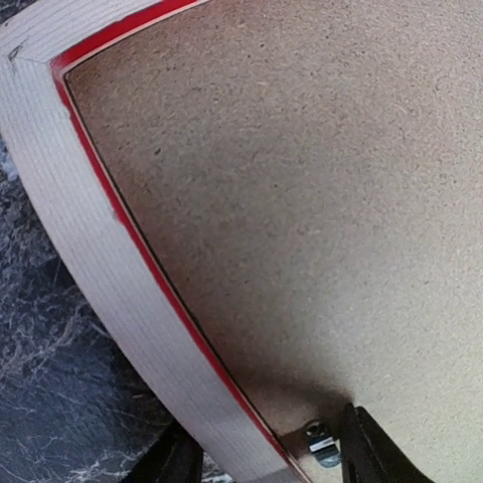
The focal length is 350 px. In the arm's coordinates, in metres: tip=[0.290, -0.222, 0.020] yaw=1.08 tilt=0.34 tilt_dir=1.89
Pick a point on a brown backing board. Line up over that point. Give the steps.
Brown backing board: at (354, 181)
Where the gripper would land: (266, 412)
Offset right in the picture ≈ 0.024 m
Offset up in the picture ≈ 0.070 m
Picture right, in the arm's axes = (cos(yaw), sin(yaw)) = (cos(1.08), sin(1.08)) = (0.471, 0.882)
Picture up, in the arm's axes = (-sin(yaw), cos(yaw)) = (-0.882, 0.471)
Move = offset right · picture right + offset up · picture up = 0.024 · (0.471, 0.882) + 0.070 · (-0.882, 0.471) = (-0.050, 0.054) m
Goal = tip + move = (0.290, -0.222) + (-0.050, 0.054) = (0.240, -0.168) m
Distance to move = √((-0.050)² + 0.054²) = 0.074 m
Lined up before moving (within 0.02 m)? 0.074 ≥ 0.02, so no
